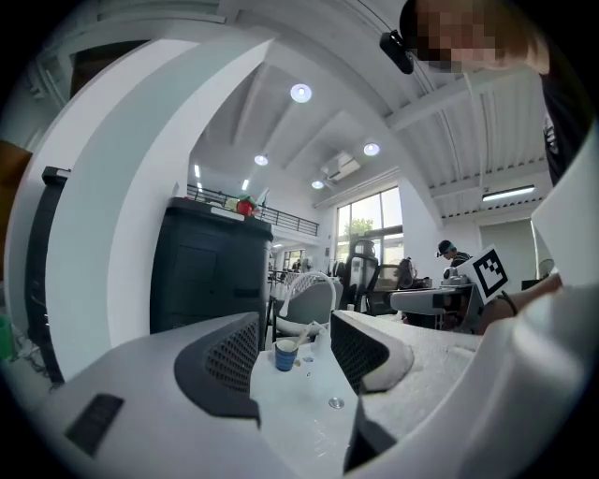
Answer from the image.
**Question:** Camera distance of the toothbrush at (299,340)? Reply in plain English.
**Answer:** I'd say 0.41 m.

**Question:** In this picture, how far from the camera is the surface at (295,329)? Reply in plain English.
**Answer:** It's roughly 0.83 m from the lens.

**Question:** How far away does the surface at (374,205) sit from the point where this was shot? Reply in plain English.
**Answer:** 5.36 m, roughly.

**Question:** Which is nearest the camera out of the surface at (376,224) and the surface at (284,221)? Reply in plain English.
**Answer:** It's the surface at (376,224).

